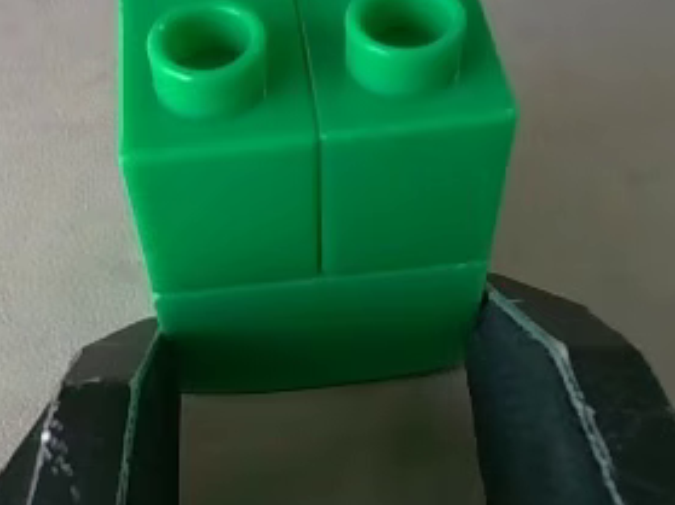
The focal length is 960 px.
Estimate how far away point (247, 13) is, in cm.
8.1
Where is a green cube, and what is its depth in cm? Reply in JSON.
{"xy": [221, 143], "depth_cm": 7.9}
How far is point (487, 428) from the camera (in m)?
0.092
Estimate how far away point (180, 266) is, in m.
0.093
